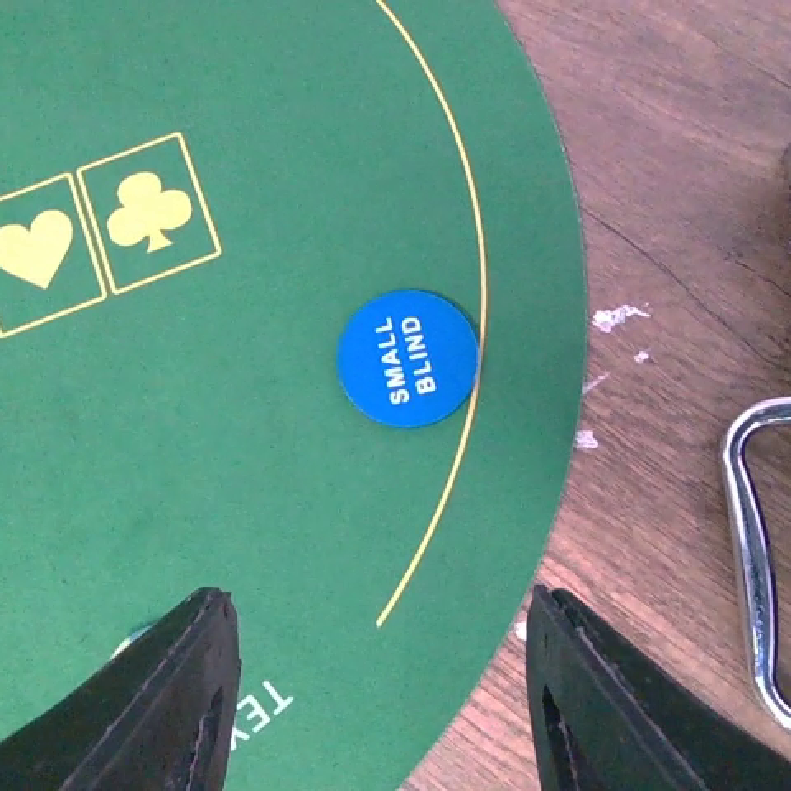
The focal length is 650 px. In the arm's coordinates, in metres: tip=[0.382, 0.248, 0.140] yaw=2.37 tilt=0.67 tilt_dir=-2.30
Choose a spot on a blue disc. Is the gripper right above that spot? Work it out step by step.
Blue disc: pixel (411, 345)
Spot straight below the gripper: (395, 584)
Offset right in the image ≈ 0.005 m
Offset up in the image ≈ 0.081 m
Image right, in the arm's axes = (cos(yaw), sin(yaw)) = (cos(2.37), sin(2.37)) = (-0.717, 0.697)
Image up, in the arm's axes = (-sin(yaw), cos(yaw)) = (-0.697, -0.717)
Move = offset right × image right + offset up × image up = 0.005 × (-0.717, 0.697) + 0.081 × (-0.697, -0.717) = (-0.060, -0.055) m
Goal = tip + move = (0.382, 0.248) + (-0.060, -0.055) = (0.322, 0.193) m
Distance to move = √((-0.060)² + (-0.055)²) = 0.081 m
Lined up (within 0.02 m)? 0.081 ≥ 0.02, so no
